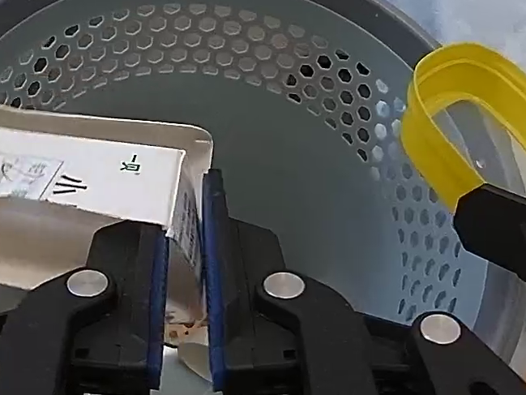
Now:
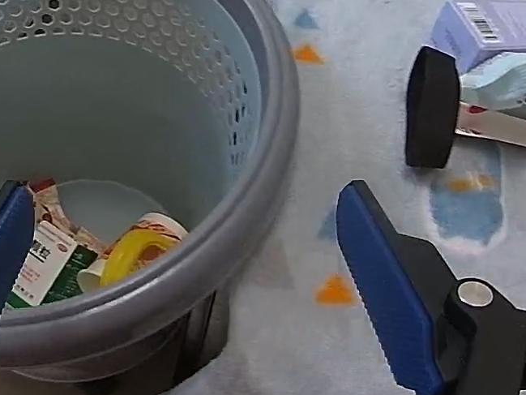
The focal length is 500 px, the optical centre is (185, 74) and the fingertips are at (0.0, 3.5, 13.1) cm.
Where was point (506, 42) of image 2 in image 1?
out of view
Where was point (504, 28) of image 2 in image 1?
out of view
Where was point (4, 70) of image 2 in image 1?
[114, 109]
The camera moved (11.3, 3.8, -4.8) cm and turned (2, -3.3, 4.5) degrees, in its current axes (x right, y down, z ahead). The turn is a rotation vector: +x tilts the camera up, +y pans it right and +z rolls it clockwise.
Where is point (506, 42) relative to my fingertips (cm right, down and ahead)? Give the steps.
Same point in image 1: out of view, so can't triangulate
Depth: about 24.4 cm
Right of the camera: about 18.5 cm
Down from the camera: about -1.8 cm
From the fingertips = (right, down, depth) - fingertips = (18.5, -1.8, 24.4) - (0.0, 3.5, 13.1) = (18.5, -5.3, 11.3) cm
Between the fingers? no
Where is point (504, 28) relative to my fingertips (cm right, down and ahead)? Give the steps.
Same point in image 1: out of view, so can't triangulate
Depth: about 25.3 cm
Right of the camera: about 19.0 cm
Down from the camera: about -2.7 cm
From the fingertips = (right, down, depth) - fingertips = (19.0, -2.7, 25.3) - (0.0, 3.5, 13.1) = (19.0, -6.2, 12.2) cm
Between the fingers? no
